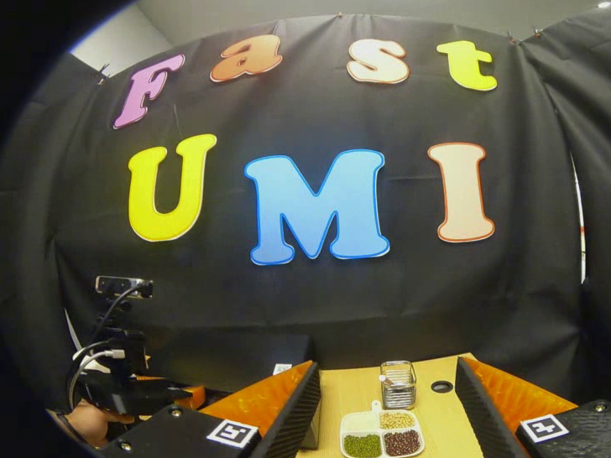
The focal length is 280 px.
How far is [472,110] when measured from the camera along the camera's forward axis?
2.085 feet

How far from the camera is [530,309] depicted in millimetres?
560

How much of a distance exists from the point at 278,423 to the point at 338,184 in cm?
63.2

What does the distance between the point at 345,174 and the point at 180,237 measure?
1.601 feet

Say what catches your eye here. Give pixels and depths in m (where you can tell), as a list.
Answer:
- oven (237, 360): 0.452 m
- small glass holder (397, 383)

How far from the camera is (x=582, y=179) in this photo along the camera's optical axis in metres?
0.498

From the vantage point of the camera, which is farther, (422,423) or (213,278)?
(213,278)

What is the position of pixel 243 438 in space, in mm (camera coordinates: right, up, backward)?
(-28, -75, -62)

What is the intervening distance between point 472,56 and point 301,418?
3.725 ft

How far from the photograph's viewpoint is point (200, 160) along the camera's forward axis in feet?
2.289

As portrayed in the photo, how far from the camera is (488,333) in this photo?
0.600m

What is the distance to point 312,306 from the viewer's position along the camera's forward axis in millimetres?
667

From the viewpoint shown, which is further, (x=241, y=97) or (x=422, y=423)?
(x=241, y=97)

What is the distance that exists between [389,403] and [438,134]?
78.7cm

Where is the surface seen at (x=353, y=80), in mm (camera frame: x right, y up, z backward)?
(105, 503, -678)

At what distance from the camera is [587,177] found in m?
0.471

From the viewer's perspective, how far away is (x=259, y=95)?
69.8cm
